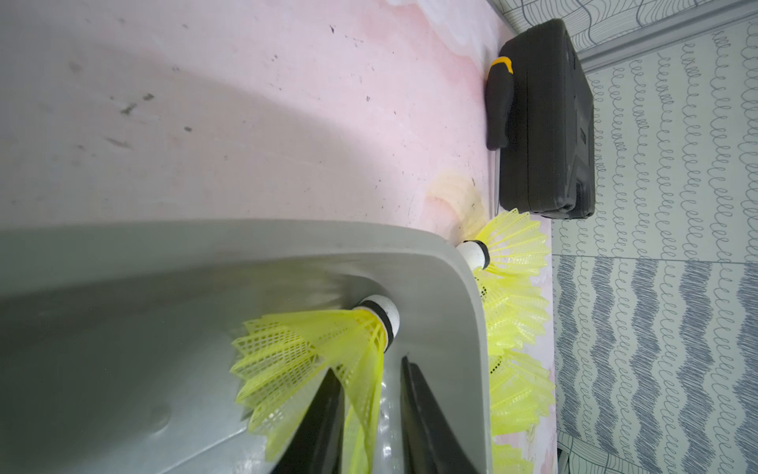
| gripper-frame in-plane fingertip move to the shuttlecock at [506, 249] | right: 12 centimeters, down: 3 centimeters |
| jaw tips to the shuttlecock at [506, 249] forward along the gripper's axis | 14 centimeters |
